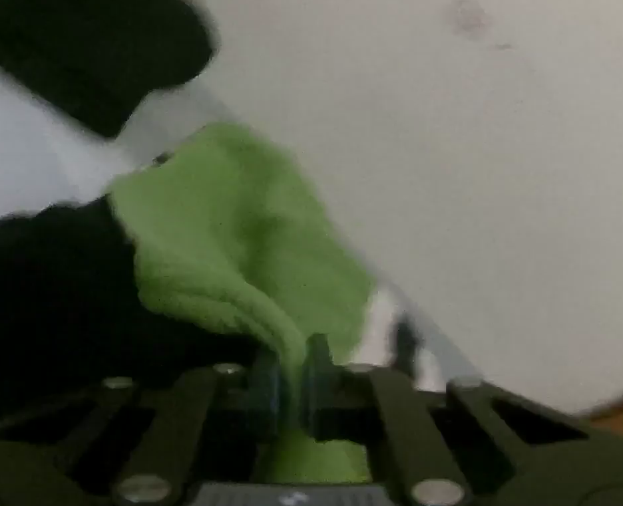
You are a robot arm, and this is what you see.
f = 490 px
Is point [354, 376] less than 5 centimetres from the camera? No.
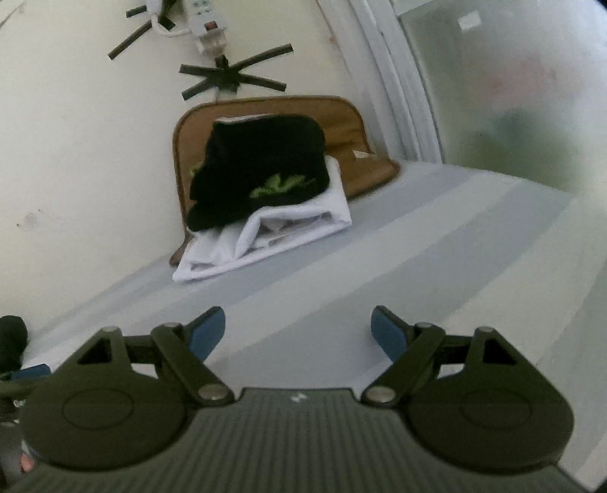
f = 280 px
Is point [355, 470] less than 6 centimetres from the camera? Yes.
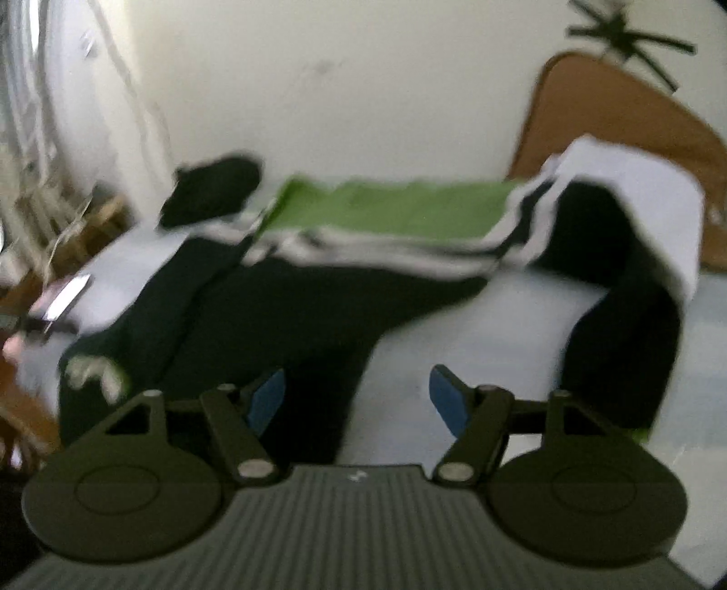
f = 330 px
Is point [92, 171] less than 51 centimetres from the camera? No.
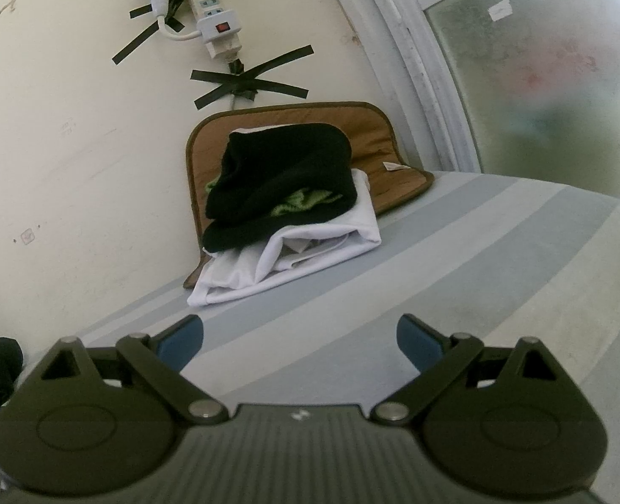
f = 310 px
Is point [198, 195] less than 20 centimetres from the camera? No.
